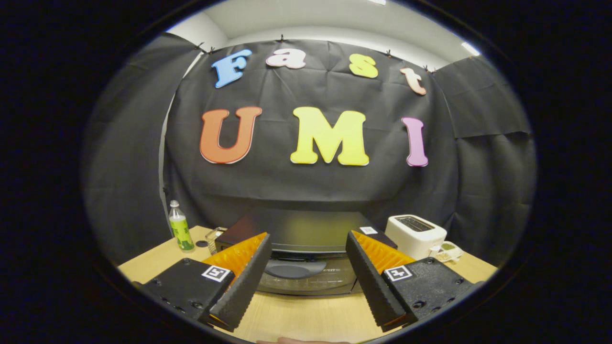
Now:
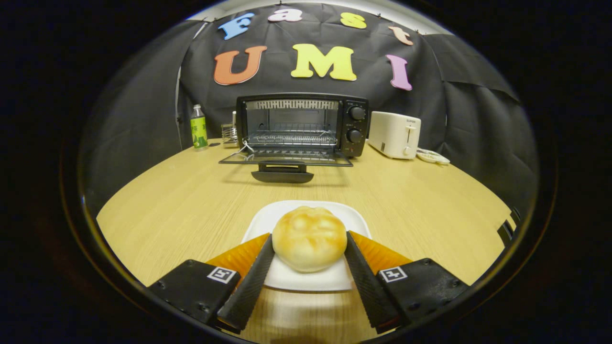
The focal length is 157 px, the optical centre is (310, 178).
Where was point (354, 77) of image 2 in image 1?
[366, 160]
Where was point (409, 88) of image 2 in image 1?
[425, 163]
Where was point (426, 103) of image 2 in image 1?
[440, 174]
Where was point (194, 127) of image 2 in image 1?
[175, 230]
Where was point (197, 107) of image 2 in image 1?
[174, 205]
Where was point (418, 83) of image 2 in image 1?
[432, 149]
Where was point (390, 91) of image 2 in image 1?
[405, 173]
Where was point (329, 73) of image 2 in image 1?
[337, 157]
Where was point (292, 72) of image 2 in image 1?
[292, 156]
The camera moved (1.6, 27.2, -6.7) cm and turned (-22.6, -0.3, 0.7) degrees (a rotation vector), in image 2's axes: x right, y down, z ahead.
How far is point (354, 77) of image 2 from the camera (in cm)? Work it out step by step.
Same point in image 1: (366, 160)
Lens distortion: too large to triangulate
Estimated depth ≈ 64.1 cm
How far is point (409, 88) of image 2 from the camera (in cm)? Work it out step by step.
Same point in image 1: (425, 163)
Lens distortion: too large to triangulate
Estimated depth ≈ 63.8 cm
